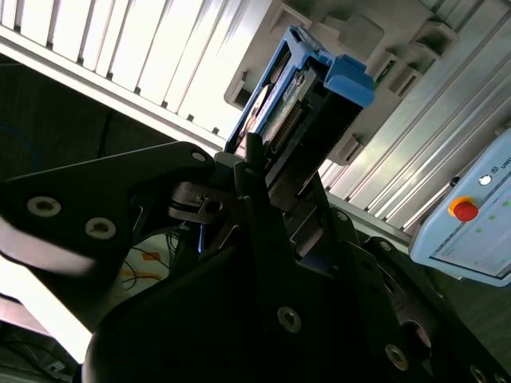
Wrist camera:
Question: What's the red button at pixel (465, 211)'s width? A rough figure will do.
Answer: 3 cm

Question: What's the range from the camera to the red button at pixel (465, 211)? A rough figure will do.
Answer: 45 cm

